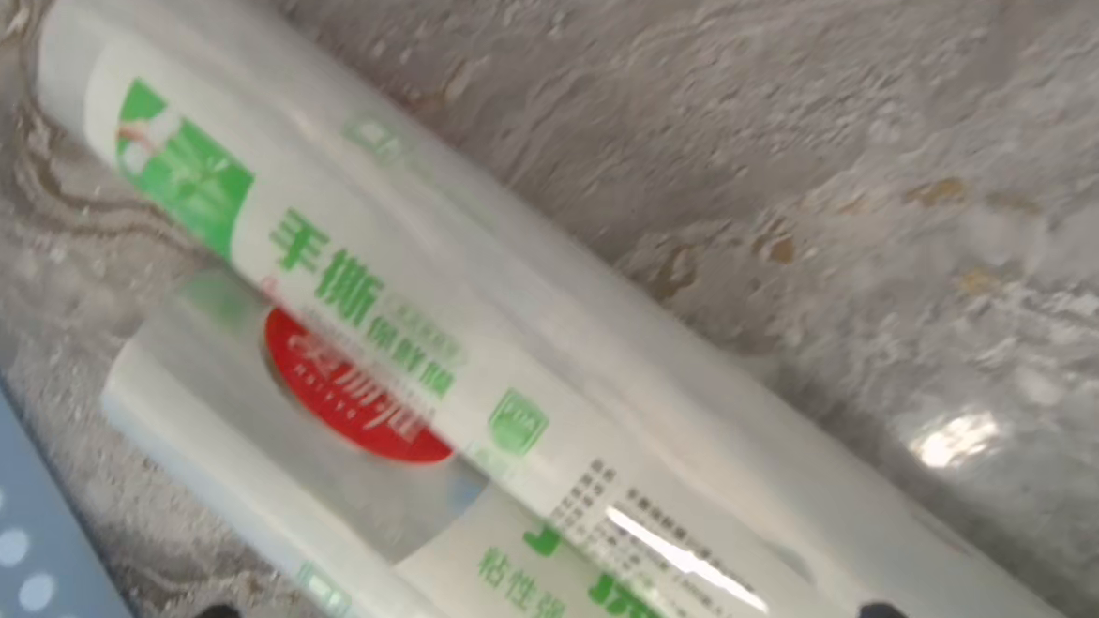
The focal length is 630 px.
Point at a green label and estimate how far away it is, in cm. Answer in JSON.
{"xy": [174, 162], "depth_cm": 13.7}
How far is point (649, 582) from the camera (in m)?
0.13
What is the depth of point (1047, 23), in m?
0.13
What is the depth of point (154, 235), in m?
0.18
